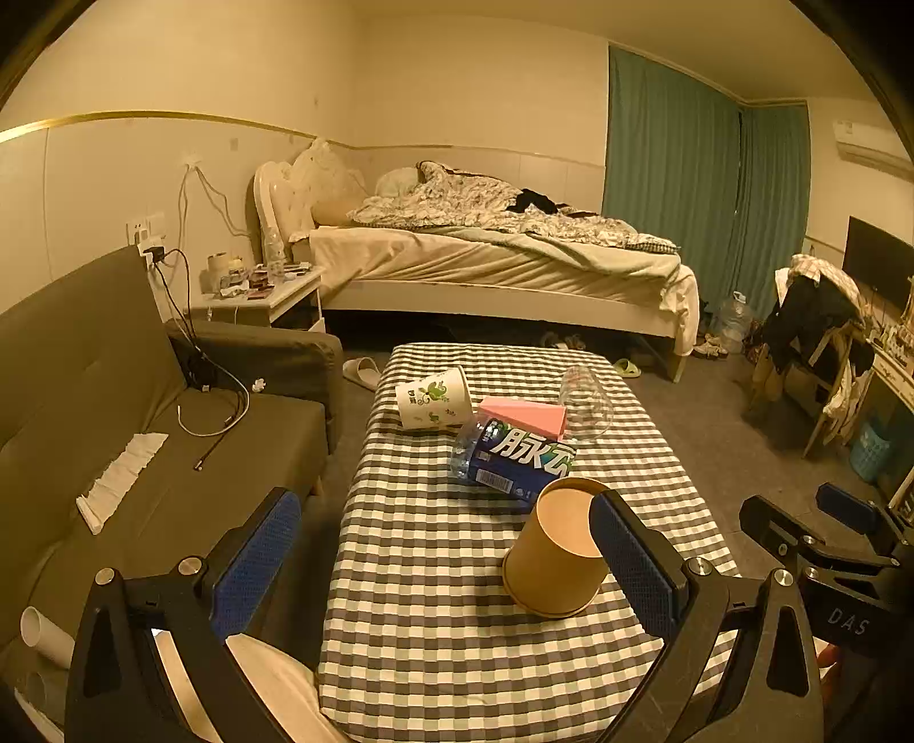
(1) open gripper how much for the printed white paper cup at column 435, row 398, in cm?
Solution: Maybe 8.1 centimetres.
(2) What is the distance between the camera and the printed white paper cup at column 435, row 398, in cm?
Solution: I'd say 38.7 centimetres.
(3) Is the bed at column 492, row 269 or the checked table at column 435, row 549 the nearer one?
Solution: The checked table, by the look of it.
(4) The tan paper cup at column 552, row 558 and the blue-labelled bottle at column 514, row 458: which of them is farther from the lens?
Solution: I'd go with the blue-labelled bottle.
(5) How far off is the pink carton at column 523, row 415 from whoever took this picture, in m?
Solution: Close to 0.365 metres.
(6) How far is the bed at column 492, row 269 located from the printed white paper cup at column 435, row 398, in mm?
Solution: 1152 millimetres or so.
